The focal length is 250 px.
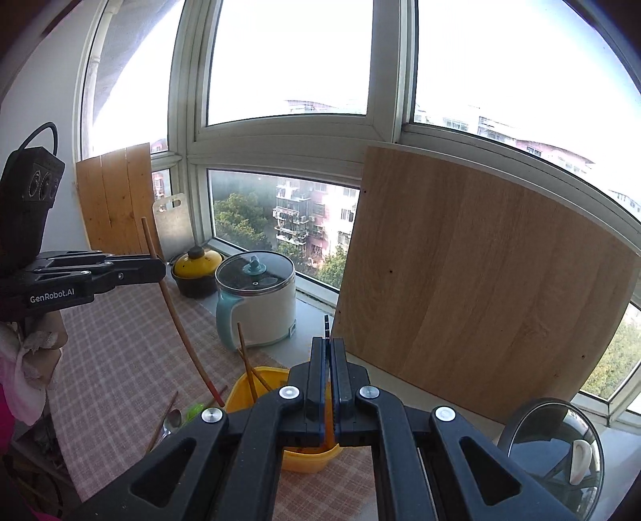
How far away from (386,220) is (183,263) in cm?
54.0

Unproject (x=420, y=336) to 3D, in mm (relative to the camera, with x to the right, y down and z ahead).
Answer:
(176, 106, 416)

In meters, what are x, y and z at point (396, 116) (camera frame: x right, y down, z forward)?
(0.130, -0.287, 0.353)

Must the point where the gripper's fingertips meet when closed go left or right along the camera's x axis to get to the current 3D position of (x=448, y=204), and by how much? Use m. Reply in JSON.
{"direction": "right", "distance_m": 0.191}

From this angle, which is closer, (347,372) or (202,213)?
(347,372)

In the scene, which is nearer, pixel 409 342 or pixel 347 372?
pixel 347 372

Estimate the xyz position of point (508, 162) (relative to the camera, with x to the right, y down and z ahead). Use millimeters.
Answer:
(322, -203, 302)

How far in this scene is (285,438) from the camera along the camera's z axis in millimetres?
66

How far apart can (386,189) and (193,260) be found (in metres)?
0.53

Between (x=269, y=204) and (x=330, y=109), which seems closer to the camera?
(x=330, y=109)

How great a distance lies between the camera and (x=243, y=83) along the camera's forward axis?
0.52 metres

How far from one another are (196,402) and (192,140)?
805 mm

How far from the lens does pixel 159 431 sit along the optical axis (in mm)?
300

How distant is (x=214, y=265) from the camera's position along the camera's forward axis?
63.4 centimetres

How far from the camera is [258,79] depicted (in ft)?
1.60

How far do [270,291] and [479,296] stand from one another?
0.36m

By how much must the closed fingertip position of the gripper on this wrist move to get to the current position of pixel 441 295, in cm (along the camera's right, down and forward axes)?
(19.5, -0.9, 24.5)

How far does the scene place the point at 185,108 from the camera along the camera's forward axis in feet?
2.02

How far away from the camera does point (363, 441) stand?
0.07 metres

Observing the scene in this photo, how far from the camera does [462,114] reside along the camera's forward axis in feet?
1.08

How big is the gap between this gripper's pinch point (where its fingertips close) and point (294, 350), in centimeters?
41.0

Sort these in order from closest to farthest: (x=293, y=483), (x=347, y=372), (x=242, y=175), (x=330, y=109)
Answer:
(x=347, y=372) → (x=293, y=483) → (x=330, y=109) → (x=242, y=175)

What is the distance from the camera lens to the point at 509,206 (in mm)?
274

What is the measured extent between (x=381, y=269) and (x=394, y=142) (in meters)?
0.24

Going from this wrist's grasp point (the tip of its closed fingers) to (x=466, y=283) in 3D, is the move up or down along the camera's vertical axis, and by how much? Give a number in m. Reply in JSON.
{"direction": "up", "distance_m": 0.030}

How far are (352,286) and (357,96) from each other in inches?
15.19

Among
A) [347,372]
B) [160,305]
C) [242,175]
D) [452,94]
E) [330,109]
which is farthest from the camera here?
[242,175]
